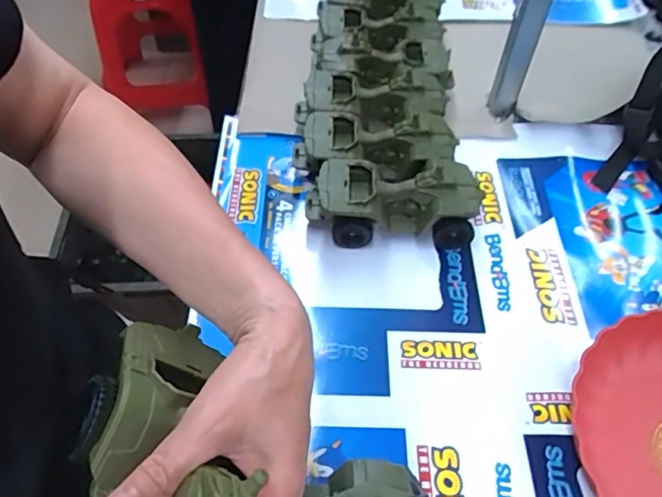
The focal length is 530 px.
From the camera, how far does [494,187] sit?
660 millimetres

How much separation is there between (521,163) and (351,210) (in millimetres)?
265

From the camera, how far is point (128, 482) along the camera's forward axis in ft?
0.739

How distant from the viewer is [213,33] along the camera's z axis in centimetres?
124.8

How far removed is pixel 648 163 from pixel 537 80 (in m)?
0.414

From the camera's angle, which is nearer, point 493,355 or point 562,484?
point 562,484

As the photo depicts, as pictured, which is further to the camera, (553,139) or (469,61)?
(469,61)

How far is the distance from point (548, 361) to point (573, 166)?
27.9 centimetres

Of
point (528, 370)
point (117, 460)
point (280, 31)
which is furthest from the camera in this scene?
point (280, 31)

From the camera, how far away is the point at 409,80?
65.4 cm

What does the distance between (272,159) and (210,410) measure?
1.572 feet

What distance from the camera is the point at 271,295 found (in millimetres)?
278

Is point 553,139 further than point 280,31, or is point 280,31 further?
point 280,31

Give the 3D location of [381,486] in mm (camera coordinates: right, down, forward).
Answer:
(38, 179, 402)

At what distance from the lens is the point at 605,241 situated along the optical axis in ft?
2.034

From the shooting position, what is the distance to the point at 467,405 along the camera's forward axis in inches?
19.85

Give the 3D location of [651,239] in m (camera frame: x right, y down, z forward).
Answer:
(0.369, -0.010, 0.615)

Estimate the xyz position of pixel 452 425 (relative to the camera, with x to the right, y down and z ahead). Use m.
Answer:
(0.112, 0.163, 0.492)

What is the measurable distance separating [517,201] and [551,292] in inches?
5.06

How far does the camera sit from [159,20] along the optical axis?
1784 millimetres

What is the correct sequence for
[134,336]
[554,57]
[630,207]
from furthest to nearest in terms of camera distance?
[554,57]
[630,207]
[134,336]

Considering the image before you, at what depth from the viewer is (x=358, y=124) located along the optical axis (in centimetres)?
62.8

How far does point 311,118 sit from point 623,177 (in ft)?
1.316
